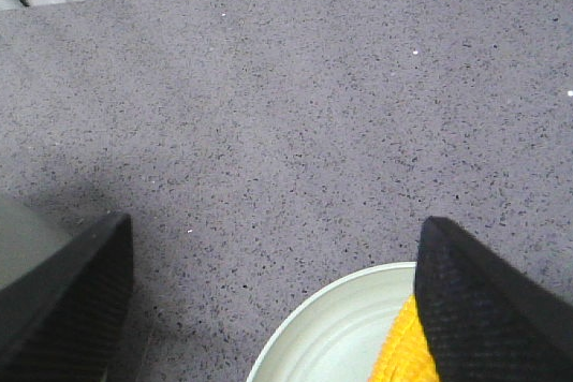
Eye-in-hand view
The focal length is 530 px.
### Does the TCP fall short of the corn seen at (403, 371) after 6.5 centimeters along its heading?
Yes.

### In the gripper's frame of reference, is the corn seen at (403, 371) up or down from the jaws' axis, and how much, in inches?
The gripper's vertical error to the corn seen at (403, 371), expressed in its own frame, is 5.2 inches down.

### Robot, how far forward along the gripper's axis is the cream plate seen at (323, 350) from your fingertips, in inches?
Roughly 5.5 inches ahead of the tips.

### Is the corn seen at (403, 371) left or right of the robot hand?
Going by the photo, right.

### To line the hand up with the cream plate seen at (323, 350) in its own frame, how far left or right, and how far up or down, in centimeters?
Move the gripper 2.7 centimeters right and 16.1 centimeters down.

